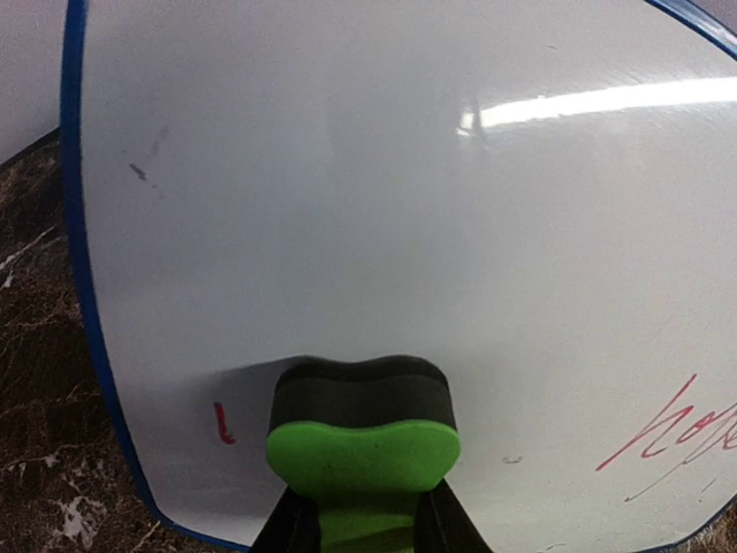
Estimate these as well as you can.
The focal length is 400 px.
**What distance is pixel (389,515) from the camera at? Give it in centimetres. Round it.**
8 cm

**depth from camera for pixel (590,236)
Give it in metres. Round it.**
0.07 m

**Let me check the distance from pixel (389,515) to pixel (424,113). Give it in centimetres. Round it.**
8 cm

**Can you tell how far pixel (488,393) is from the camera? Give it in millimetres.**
89 mm

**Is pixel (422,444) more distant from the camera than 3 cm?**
yep

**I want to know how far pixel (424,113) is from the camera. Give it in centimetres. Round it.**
6 cm

